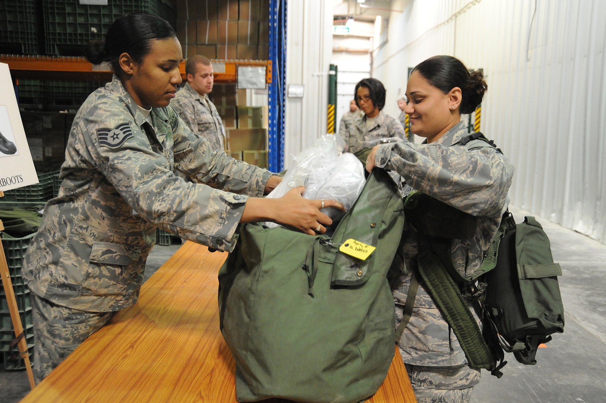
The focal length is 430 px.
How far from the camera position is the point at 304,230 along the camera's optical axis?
113 cm

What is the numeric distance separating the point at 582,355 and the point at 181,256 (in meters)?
2.43

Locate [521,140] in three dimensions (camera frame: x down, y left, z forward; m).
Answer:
(-0.86, -3.08, 6.08)

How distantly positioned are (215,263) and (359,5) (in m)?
14.0

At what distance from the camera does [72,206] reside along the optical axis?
1.28m

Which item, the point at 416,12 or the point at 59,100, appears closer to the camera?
the point at 59,100

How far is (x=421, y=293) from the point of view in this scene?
1.28m

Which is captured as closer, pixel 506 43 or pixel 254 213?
pixel 254 213

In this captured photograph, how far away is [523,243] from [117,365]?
1191 mm

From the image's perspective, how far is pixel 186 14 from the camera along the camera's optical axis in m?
4.89

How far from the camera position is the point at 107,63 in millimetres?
1387

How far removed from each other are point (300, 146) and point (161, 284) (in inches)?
227

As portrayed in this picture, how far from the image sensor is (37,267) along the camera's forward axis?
131 centimetres

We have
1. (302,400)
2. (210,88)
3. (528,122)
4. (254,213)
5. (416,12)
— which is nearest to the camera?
(302,400)

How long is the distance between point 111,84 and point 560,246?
15.3 ft

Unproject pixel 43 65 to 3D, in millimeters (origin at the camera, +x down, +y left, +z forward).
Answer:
(-1211, 2314, 3850)

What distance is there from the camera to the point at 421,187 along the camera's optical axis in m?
1.11

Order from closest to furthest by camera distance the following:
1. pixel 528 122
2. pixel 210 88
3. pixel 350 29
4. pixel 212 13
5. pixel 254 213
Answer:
pixel 254 213, pixel 210 88, pixel 212 13, pixel 528 122, pixel 350 29

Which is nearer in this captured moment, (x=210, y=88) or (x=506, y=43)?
(x=210, y=88)

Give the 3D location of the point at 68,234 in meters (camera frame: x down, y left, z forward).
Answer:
(0.10, 0.70, 1.28)

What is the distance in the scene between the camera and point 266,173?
1.66 metres

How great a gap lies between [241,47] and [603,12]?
3842 millimetres

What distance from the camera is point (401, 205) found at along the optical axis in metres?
1.14
